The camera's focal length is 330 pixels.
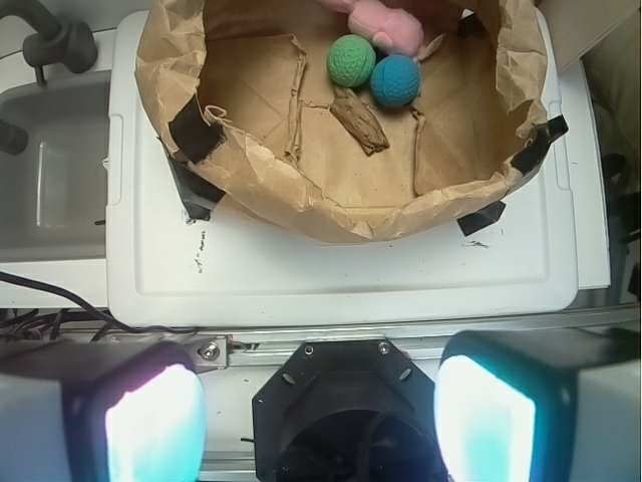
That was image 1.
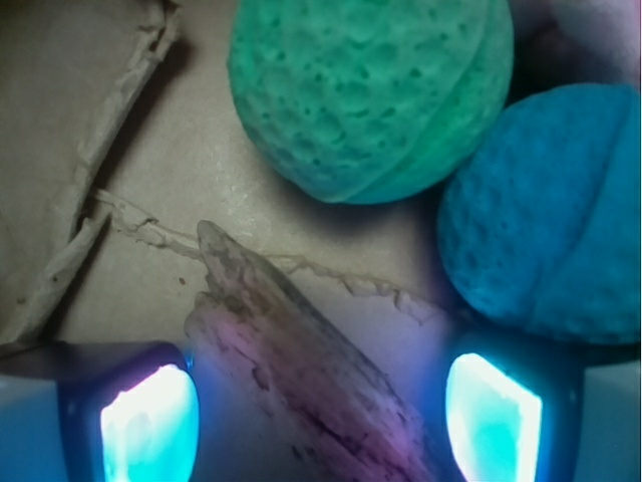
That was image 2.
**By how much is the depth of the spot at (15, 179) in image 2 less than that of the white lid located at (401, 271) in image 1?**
21.4 cm

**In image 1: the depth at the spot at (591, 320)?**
27.9 cm

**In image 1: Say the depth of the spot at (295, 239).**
28.0 cm

